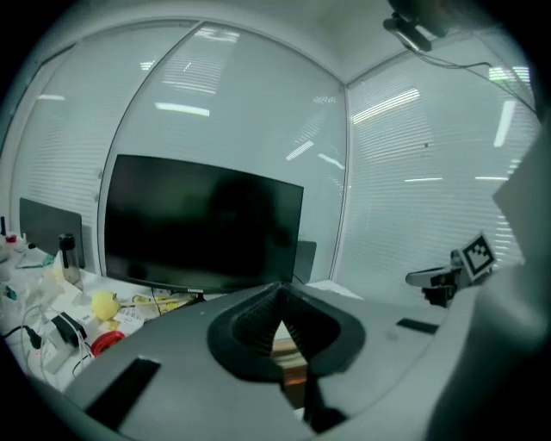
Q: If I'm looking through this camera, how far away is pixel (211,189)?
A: ~12.8 inches
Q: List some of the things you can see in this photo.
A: Large black screen, bottle, cables, yellow item, red item, glass panels, black-and-white marker
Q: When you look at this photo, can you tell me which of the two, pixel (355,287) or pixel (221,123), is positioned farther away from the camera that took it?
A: pixel (355,287)
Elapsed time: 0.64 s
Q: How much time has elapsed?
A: The elapsed time is 0.64 s.
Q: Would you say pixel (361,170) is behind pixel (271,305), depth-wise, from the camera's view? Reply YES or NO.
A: YES
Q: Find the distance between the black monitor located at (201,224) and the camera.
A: ~12.6 inches
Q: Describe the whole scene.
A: A fisheye view shows a large dark screen standing in front of glass panels with blinds behind them. The left side of the white desk is cluttered with cables, a bottle and small colourful items. Grey and black parts of the gripper fill the bottom of the view, and a black-and-white square marker is visible on the right.
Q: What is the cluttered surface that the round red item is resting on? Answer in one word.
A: Desk
